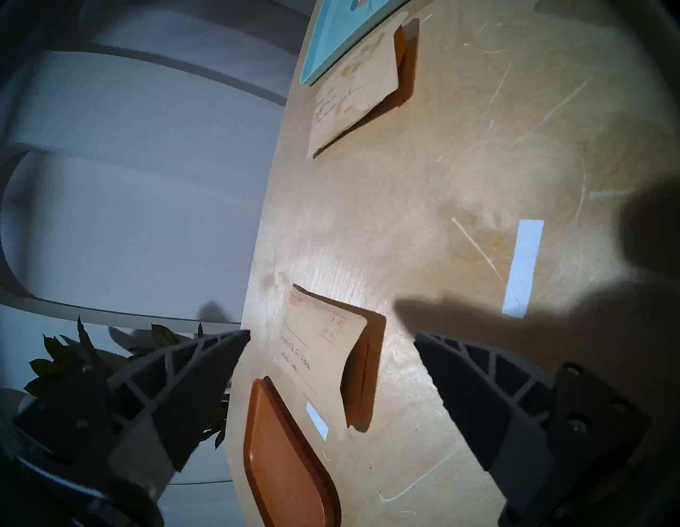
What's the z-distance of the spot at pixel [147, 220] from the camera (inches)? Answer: 50.2 inches
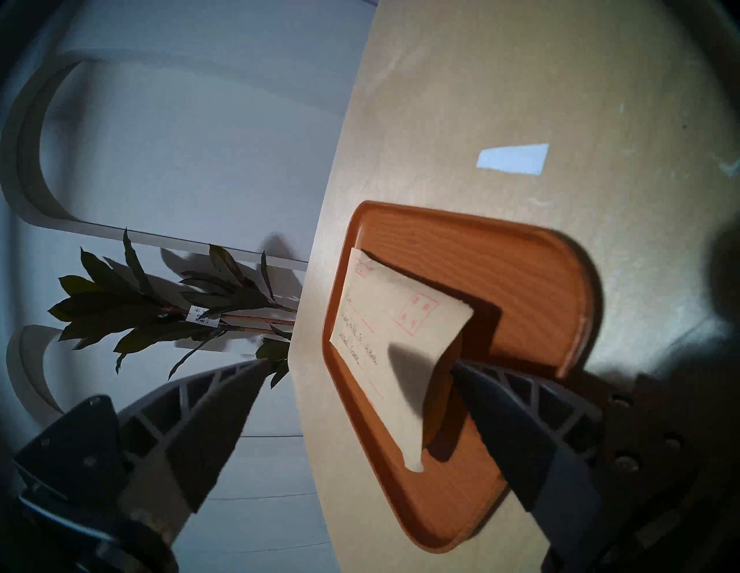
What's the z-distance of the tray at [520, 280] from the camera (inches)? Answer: 4.6 inches
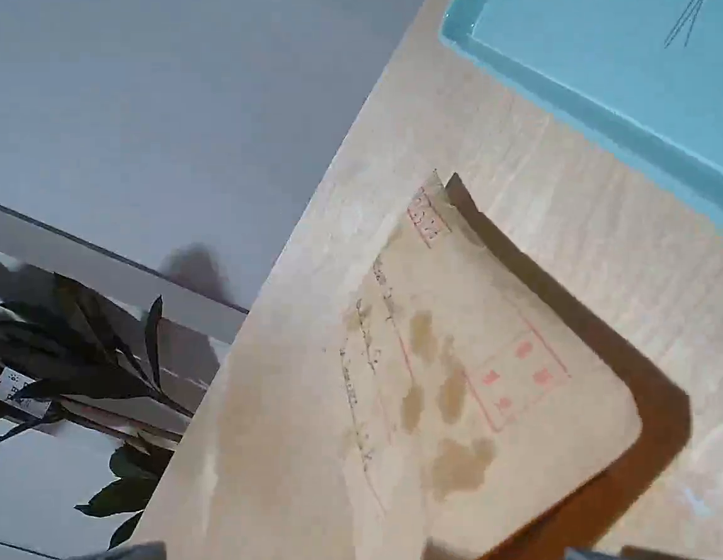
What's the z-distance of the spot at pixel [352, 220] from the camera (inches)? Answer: 14.3 inches
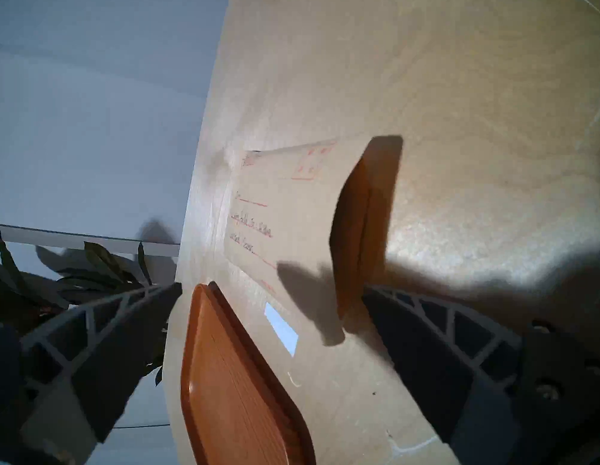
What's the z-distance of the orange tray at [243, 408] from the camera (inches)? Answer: 8.4 inches
